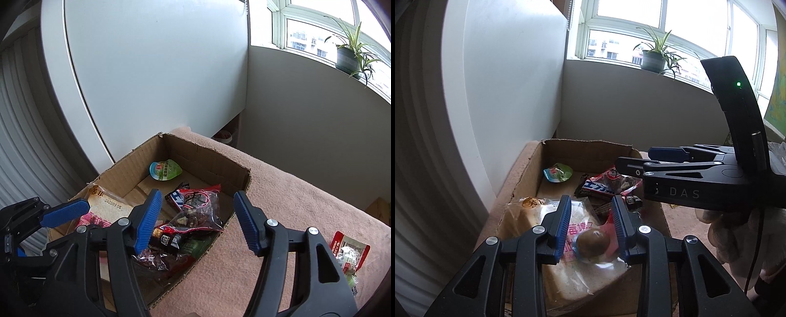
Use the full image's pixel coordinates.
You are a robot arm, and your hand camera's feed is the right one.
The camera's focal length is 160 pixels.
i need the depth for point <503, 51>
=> ~7 inches
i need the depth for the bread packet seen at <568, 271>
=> ~4 inches
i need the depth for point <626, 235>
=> ~3 inches
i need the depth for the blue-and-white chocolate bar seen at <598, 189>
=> ~9 inches
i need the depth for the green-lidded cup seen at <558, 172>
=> ~10 inches
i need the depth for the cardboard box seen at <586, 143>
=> ~11 inches
